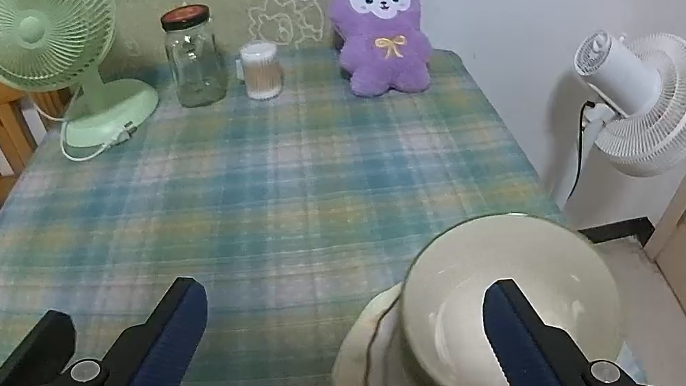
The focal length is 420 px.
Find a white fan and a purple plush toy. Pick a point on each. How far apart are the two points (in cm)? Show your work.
White fan: at (653, 118), depth ≈ 59.2 cm
Purple plush toy: at (371, 10), depth ≈ 57.7 cm
Difference across the image ≈ 52.2 cm
Depth difference = 59.2 − 57.7 = 1.5 cm
Total distance = √(difference across the image² + depth difference²) = √(52.2² + 1.5²) = 52.2 cm
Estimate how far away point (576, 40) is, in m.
0.753
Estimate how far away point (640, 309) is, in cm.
106.2
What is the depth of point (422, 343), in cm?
19.8
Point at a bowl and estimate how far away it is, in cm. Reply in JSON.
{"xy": [554, 264], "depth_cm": 22.0}
